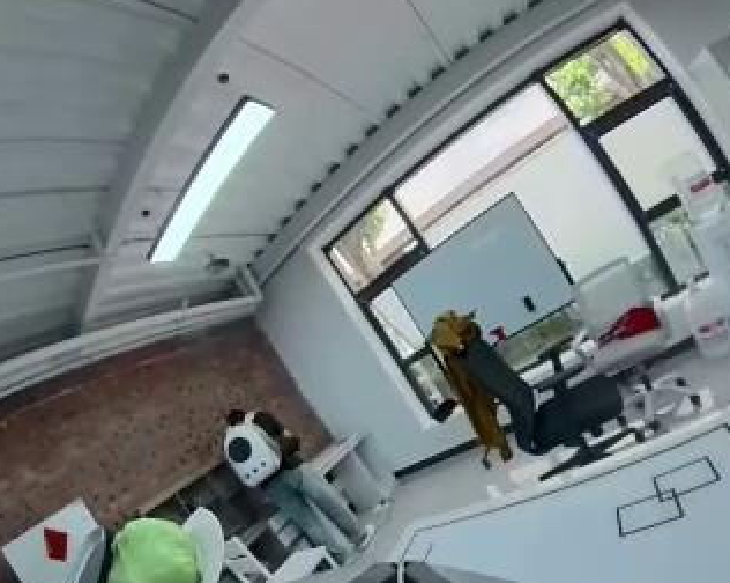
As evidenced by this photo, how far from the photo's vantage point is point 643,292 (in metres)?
1.847

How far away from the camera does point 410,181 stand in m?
3.407

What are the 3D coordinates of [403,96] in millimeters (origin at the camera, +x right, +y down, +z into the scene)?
(280, -1605, 2830)

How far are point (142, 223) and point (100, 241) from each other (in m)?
0.358

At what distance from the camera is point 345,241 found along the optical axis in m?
3.776

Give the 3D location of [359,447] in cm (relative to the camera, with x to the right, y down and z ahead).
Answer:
(-8.2, 162.8, 340.9)

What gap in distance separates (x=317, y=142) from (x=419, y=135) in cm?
84.7

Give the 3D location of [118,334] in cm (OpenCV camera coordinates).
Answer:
(-189.6, 22.7, 243.4)

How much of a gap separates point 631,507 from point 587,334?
6.567 feet

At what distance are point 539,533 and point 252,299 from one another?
357.1cm

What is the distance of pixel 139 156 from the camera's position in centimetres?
167.9

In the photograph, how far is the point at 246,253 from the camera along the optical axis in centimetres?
361.6

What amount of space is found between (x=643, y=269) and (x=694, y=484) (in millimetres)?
2807

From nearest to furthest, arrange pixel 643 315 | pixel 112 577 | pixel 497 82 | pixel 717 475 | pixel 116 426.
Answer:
1. pixel 112 577
2. pixel 717 475
3. pixel 643 315
4. pixel 116 426
5. pixel 497 82

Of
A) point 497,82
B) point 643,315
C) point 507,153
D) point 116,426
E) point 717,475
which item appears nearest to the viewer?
point 717,475

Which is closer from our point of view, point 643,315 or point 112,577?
point 112,577

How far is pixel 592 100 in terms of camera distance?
8.436 feet

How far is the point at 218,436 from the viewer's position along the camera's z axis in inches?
111.96

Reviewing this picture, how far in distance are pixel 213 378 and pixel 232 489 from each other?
112.1 centimetres

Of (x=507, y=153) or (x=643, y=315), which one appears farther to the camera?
(x=507, y=153)

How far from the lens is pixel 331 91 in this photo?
2.367m

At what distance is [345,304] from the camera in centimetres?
355.3

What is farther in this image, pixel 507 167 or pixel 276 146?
pixel 507 167
